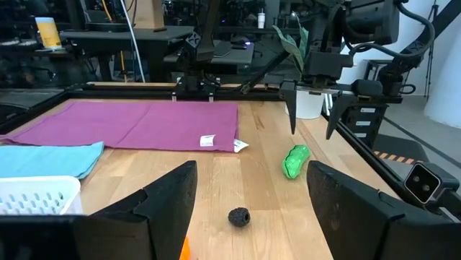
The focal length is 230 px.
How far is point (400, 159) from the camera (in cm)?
193.6
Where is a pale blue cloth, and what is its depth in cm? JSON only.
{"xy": [26, 161], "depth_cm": 39.0}
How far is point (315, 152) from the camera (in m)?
0.45
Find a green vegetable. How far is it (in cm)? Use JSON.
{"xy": [298, 155], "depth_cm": 39.2}
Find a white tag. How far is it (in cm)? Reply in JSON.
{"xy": [207, 138], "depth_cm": 45.7}
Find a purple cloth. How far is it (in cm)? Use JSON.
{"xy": [162, 126], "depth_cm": 52.6}
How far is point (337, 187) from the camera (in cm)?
8.1
